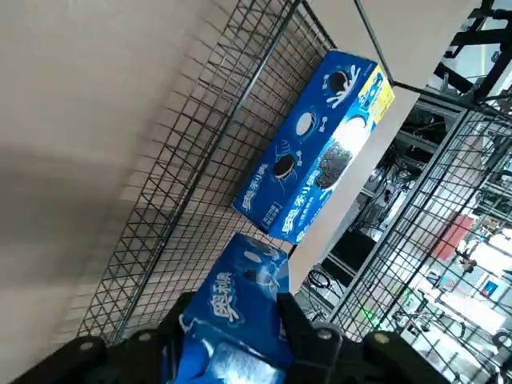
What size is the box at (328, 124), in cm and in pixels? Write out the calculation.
Real span ≈ 17.0 cm
Edge pixels: (262, 230), (370, 60)
Span in pixels = √((370 − 262)² + (230 − 60)²) = 201 px
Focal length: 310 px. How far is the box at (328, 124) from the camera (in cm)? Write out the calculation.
Distance = focal length × real span ÷ span in pixels = 310 × 17.0 ÷ 201 = 26.2 cm
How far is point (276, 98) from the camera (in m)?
0.28
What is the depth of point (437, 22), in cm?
42.3
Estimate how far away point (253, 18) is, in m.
0.22
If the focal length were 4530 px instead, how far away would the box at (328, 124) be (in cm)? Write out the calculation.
Distance = focal length × real span ÷ span in pixels = 4530 × 17.0 ÷ 201 = 383.1 cm
